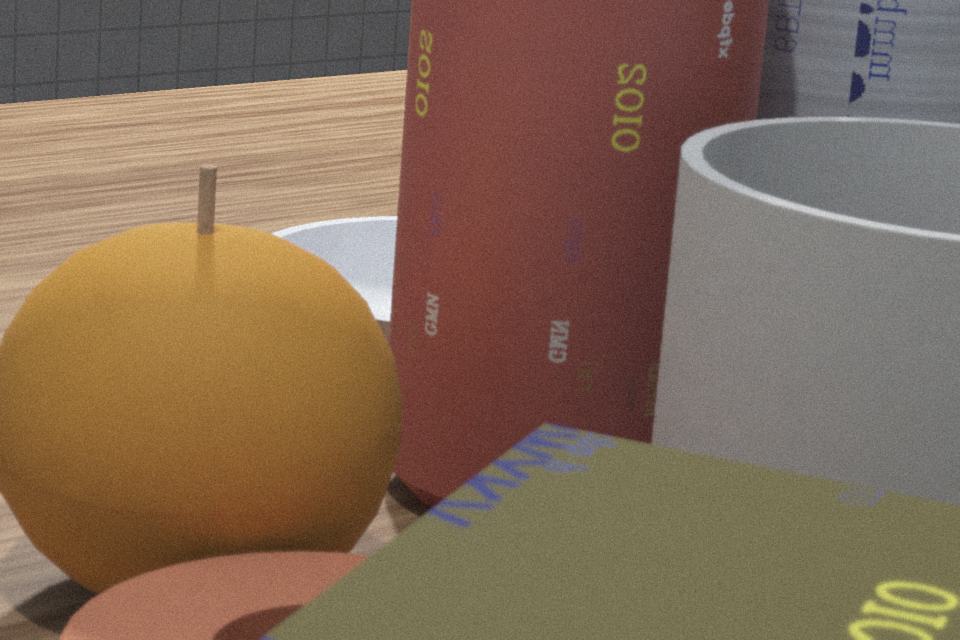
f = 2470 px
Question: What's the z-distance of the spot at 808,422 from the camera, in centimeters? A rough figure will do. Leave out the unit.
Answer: 33

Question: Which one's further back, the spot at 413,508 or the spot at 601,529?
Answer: spot at 413,508

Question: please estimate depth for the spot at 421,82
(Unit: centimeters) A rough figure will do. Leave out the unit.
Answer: 41

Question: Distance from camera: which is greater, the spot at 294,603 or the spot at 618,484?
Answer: spot at 294,603

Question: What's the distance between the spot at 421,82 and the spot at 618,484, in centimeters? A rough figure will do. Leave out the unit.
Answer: 16

